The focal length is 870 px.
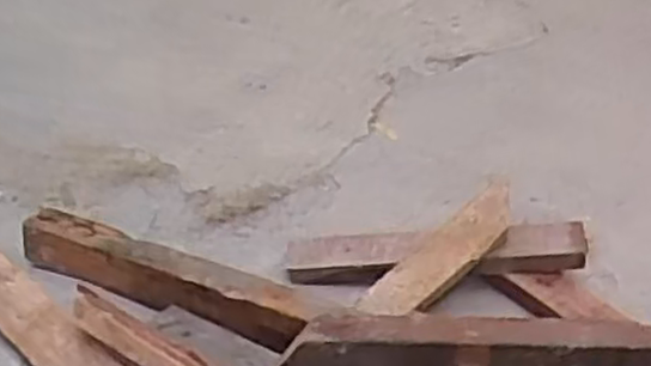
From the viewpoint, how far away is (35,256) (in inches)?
41.51

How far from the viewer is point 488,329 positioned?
0.787 meters

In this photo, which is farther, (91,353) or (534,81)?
(534,81)

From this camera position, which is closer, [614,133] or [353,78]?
[614,133]

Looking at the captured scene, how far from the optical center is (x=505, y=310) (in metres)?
0.989

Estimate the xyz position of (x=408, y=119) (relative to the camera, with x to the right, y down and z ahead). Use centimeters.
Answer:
(12.7, -9.6, 132.4)

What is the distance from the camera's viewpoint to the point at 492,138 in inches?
49.13

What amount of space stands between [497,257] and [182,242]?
39.9 cm

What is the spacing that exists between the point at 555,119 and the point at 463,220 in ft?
1.303

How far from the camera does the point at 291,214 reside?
1172 millimetres

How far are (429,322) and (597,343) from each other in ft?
0.519

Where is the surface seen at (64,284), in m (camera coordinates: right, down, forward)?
(-0.299, 0.119, 1.052)

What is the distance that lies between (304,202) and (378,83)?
1.011 ft

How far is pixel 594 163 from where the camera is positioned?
3.857ft

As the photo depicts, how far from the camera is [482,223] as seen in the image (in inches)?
37.24

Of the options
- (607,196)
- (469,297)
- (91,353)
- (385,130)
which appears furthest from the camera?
(385,130)

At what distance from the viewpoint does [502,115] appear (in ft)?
4.220

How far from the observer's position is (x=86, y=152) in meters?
1.334

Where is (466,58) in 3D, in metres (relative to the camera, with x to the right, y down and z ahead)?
(0.232, -0.205, 1.436)

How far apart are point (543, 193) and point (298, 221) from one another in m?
0.328

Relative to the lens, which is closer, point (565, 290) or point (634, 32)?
point (565, 290)

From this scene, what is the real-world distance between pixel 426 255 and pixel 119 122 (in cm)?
62.6

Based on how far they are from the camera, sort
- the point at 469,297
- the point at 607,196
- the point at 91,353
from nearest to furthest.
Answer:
the point at 91,353
the point at 469,297
the point at 607,196
